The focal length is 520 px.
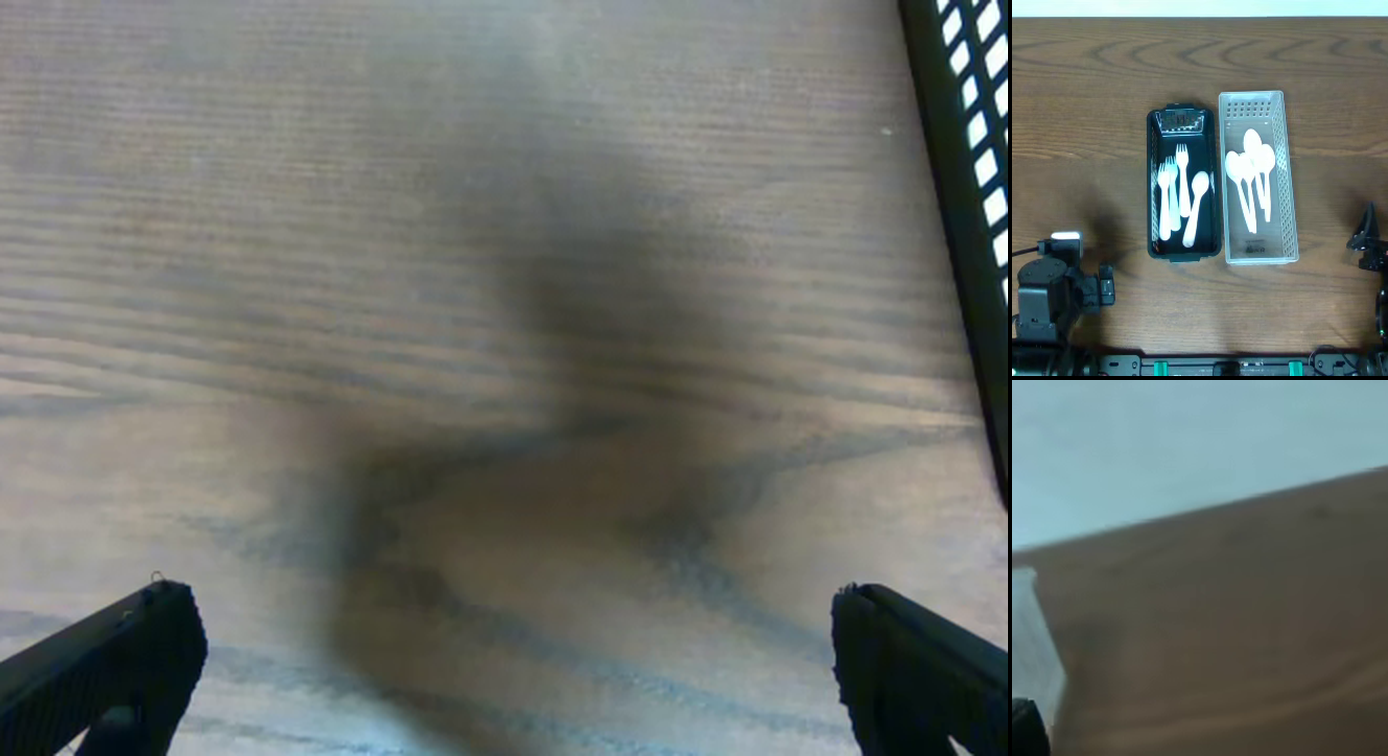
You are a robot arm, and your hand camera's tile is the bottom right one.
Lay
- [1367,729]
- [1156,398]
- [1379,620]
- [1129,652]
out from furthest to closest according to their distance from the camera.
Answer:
1. [1156,398]
2. [1129,652]
3. [1379,620]
4. [1367,729]

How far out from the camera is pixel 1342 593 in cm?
41.3

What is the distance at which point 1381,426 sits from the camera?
58.0 cm

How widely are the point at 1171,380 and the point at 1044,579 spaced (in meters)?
0.25

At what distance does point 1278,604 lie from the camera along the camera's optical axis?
42.5 cm

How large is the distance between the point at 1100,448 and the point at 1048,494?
0.279 ft

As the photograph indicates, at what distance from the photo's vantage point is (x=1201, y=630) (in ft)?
1.40

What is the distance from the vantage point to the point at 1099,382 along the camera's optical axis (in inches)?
21.95

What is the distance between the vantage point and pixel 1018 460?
1.978ft

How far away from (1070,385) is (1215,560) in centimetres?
24.0

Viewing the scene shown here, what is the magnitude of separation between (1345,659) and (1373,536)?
169 millimetres

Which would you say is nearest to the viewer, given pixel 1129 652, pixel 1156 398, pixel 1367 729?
pixel 1367 729

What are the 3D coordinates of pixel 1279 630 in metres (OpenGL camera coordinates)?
(0.063, -0.048, -0.397)

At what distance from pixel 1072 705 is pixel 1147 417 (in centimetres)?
32.3

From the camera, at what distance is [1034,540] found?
655mm

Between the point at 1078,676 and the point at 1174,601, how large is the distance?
104 millimetres

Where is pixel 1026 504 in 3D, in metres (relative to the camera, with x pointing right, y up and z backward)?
(-0.194, 0.074, -0.629)

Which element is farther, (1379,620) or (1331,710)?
(1379,620)

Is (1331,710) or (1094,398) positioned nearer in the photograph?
(1331,710)

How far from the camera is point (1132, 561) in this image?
0.56 m

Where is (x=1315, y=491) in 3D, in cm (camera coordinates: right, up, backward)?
(13.5, 9.0, -59.3)

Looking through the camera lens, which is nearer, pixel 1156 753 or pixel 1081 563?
pixel 1156 753

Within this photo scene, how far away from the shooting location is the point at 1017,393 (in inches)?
22.22
